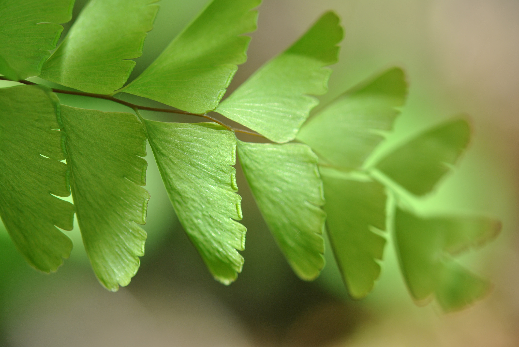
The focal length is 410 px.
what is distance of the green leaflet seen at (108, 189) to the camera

42 mm

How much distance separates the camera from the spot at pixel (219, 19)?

43 mm

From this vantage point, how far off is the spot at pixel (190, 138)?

43 mm

